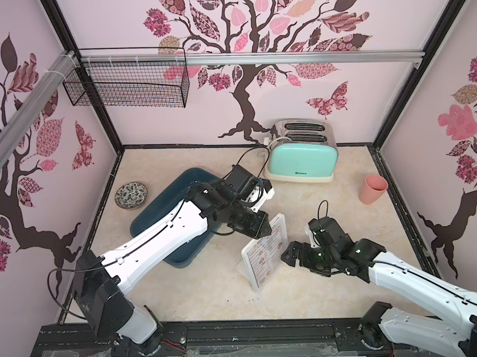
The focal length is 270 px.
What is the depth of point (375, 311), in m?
0.68
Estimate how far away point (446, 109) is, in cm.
87.1
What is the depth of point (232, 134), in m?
1.23
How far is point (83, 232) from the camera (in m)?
0.99
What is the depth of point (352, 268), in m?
0.58
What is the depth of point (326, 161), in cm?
102.3
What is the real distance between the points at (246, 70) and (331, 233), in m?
0.67
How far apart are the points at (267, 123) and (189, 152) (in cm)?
37.5
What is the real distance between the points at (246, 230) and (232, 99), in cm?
62.4
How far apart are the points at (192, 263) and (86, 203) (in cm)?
43.7
